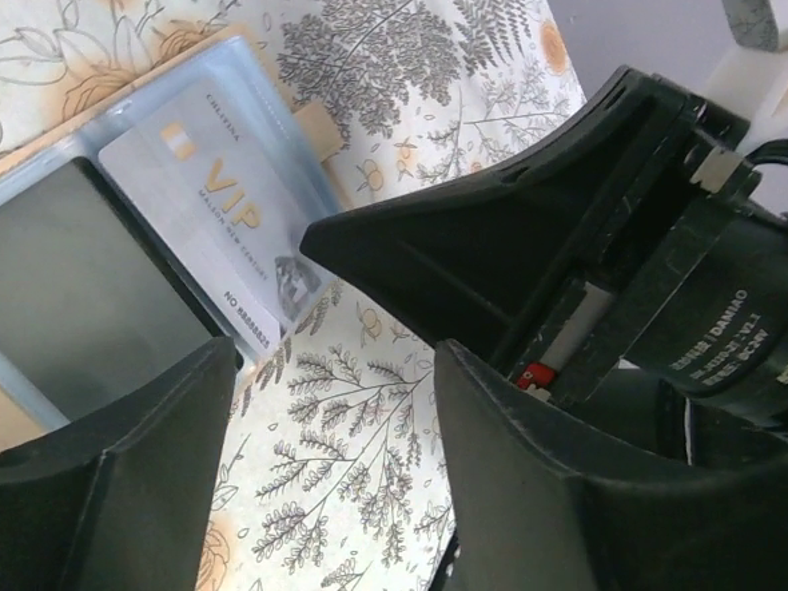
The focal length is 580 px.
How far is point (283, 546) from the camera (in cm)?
21.2
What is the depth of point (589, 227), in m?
0.157
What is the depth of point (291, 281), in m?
0.215
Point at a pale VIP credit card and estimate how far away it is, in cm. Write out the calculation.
Pixel: (192, 173)
Edge pixels: (151, 114), (307, 306)
Size in pixels = √((307 - 151)² + (306 - 114)²) = 247 px
Real size ≈ 8.6 cm
Depth = focal length × real size / size in pixels = 580 × 8.6 / 247 = 20.2 cm
